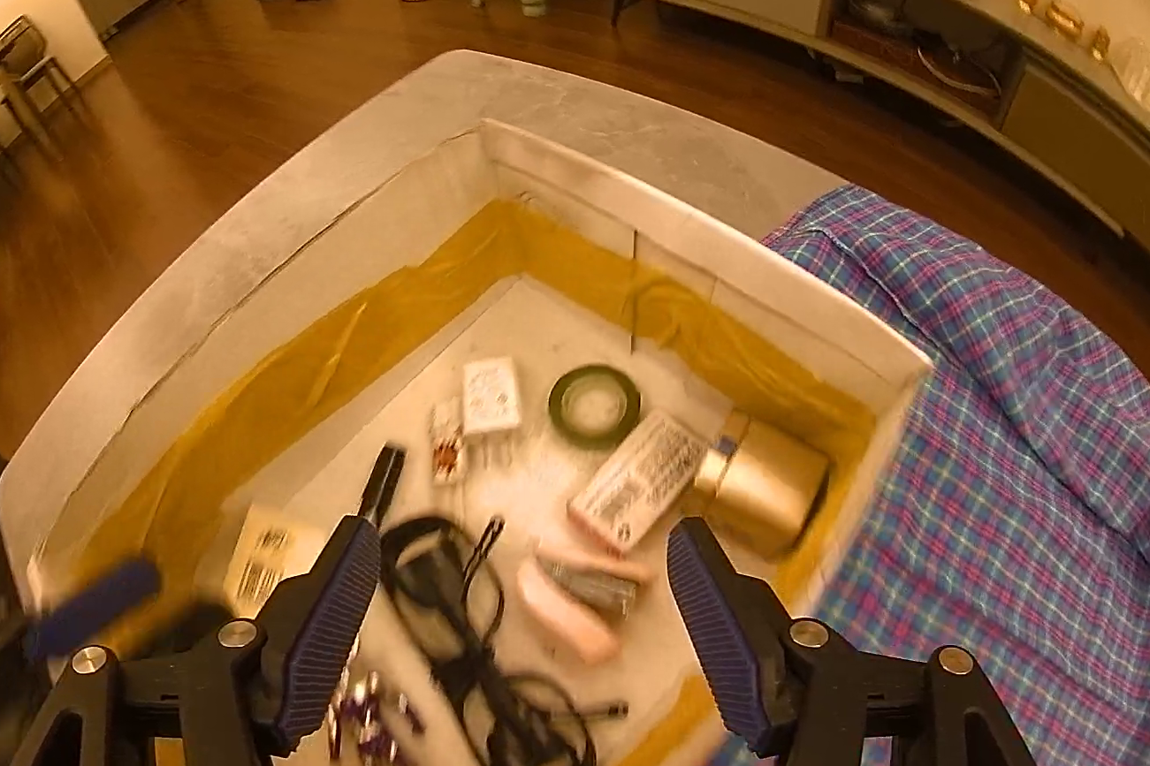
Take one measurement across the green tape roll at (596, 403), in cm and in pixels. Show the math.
True size ≈ 4.8 cm
Edges: (565, 438), (623, 373)
Size in pixels = √((623 − 565)² + (438 − 373)²) = 87 px
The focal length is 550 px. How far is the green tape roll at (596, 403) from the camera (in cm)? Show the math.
Distance = focal length × true size / size in pixels = 550 × 4.8 / 87 = 30.3 cm
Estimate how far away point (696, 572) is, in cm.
9.2
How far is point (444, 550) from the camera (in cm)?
25.2
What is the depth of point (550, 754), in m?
0.20
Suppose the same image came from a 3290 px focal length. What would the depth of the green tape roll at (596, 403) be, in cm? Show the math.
Distance = focal length × true size / size in pixels = 3290 × 4.8 / 87 = 181.5 cm
